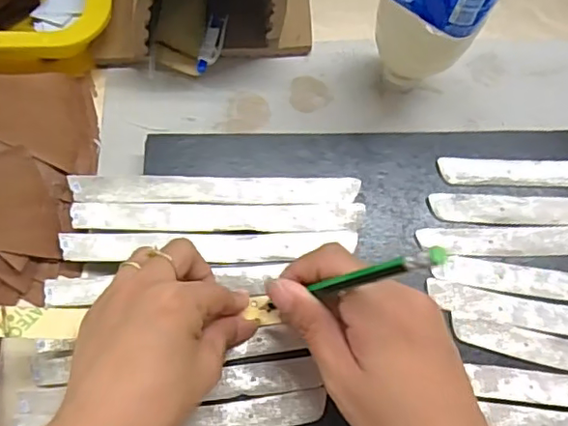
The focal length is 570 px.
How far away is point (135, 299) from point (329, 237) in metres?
0.143

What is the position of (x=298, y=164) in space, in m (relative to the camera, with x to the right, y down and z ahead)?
(0.010, -0.033, 0.390)

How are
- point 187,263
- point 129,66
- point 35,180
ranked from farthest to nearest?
point 129,66, point 35,180, point 187,263

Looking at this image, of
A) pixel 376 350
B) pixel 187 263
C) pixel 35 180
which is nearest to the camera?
pixel 376 350

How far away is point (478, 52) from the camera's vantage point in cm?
45.2

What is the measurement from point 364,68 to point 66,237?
0.830 feet

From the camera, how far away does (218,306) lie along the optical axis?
0.308 metres

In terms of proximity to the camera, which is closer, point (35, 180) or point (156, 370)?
point (156, 370)

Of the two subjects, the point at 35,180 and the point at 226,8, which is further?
the point at 226,8

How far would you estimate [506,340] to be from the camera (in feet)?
1.181

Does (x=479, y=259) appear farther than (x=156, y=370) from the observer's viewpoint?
Yes

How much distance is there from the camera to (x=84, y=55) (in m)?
0.436

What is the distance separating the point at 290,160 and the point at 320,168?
0.021 m

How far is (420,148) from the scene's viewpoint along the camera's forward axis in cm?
40.3

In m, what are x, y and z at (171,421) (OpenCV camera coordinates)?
(-0.053, 0.098, 0.265)

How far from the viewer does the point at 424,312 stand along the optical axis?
0.273m

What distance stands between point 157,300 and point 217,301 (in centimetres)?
4.1

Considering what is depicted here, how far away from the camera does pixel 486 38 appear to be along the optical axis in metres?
0.453

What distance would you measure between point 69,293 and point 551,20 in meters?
0.416

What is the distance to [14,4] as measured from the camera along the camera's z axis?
427mm

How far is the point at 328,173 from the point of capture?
390mm

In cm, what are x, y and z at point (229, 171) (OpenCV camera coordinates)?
(-3.7, -2.8, 38.4)

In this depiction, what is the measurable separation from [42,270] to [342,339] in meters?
0.215
